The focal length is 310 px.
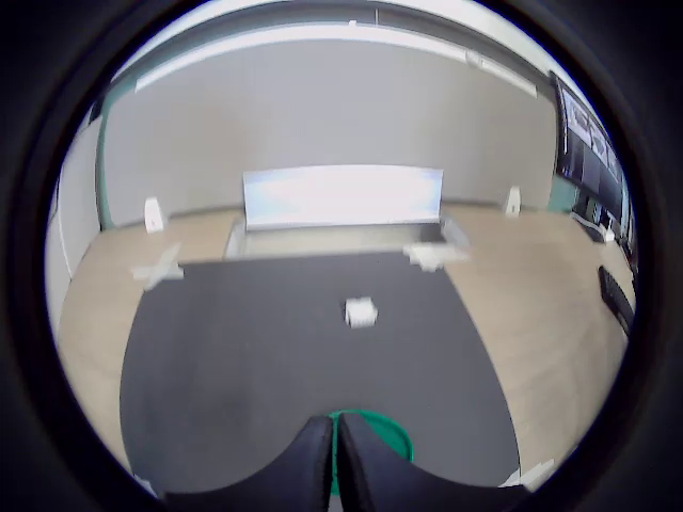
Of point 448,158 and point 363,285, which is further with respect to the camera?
point 448,158

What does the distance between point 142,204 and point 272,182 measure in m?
0.268

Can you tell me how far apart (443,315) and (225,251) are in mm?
286

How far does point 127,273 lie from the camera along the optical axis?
0.327 metres

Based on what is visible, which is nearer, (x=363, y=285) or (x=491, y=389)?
(x=491, y=389)

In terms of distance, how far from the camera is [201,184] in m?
0.418

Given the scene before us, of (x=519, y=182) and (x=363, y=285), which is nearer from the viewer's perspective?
(x=363, y=285)

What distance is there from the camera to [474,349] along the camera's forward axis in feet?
0.861

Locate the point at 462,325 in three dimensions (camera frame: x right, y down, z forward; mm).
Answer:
(123, 64, 288)

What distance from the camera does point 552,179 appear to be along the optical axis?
19.08 inches

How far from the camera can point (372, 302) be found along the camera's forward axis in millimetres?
314

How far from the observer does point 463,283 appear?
0.344m

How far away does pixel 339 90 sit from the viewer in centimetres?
36.2

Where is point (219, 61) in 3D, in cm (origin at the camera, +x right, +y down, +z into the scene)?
(-19.2, -31.2, 28.8)

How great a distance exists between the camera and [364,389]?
0.230 meters

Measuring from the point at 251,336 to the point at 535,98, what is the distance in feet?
2.146

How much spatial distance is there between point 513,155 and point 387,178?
0.900 ft

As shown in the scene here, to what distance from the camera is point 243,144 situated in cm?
39.3

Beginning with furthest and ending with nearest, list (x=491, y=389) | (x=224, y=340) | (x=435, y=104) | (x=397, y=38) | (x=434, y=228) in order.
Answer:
1. (x=434, y=228)
2. (x=435, y=104)
3. (x=397, y=38)
4. (x=224, y=340)
5. (x=491, y=389)

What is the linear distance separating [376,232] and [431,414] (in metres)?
0.326

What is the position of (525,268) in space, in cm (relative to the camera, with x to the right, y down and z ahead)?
(27.5, 0.6, 37.5)

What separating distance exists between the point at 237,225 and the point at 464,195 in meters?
0.391

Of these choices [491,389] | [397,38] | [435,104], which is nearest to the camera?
[491,389]
